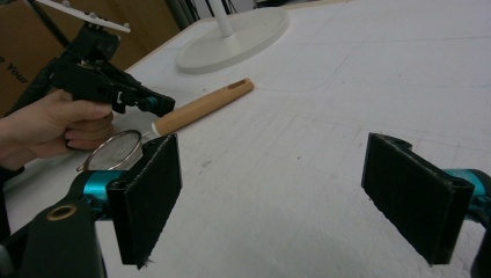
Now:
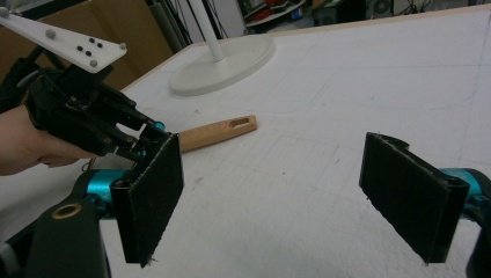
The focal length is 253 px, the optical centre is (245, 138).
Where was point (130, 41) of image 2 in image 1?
[136, 19]
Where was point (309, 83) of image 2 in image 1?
[327, 59]
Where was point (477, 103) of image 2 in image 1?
out of view
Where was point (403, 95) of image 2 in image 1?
[436, 71]
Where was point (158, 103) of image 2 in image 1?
[164, 82]
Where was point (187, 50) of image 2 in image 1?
[194, 26]
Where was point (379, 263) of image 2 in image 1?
[410, 263]
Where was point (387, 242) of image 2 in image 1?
hidden
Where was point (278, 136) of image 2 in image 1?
[292, 116]
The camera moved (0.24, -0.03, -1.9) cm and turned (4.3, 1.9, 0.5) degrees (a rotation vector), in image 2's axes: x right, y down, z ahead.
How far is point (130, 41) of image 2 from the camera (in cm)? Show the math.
In image 1: (136, 19)
Lens distortion: small
Corrected for the turn = (136, 19) rotated by (-4.3, -1.9, -0.5) degrees = (129, 41)
Disparity in x = 129 − 130 = -1 px, too small to triangulate
Depth ≈ 171.7 cm
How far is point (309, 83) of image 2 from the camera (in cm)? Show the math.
In image 1: (327, 59)
Lens distortion: small
Corrected for the turn = (327, 59) rotated by (-4.3, -1.9, -0.5) degrees = (316, 79)
Disparity in x = 316 − 309 = 7 px, too small to triangulate
Depth ≈ 30.8 cm
